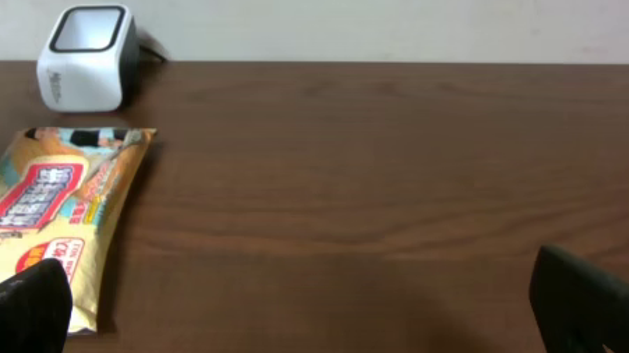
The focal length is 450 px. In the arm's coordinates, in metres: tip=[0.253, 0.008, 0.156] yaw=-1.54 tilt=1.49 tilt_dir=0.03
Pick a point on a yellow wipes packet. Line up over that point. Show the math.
Yellow wipes packet: pixel (42, 208)
Where the gripper would land: below the image
Offset right in the image ≈ -0.174 m
Offset up in the image ≈ 0.175 m
Image right, in the arm's axes = (cos(yaw), sin(yaw)) = (cos(-1.54), sin(-1.54)) = (0.031, -1.000)
Image up, in the arm's axes = (-sin(yaw), cos(yaw)) = (1.000, 0.031)
Move = offset right × image right + offset up × image up = -0.174 × (0.031, -1.000) + 0.175 × (1.000, 0.031) = (0.170, 0.179) m
Target = tip + move = (0.253, 0.008) + (0.170, 0.179) = (0.423, 0.187) m
Distance to move = √(0.170² + 0.179²) = 0.247 m
Lined up before moving (within 0.02 m)? 0.247 ≥ 0.02, so no
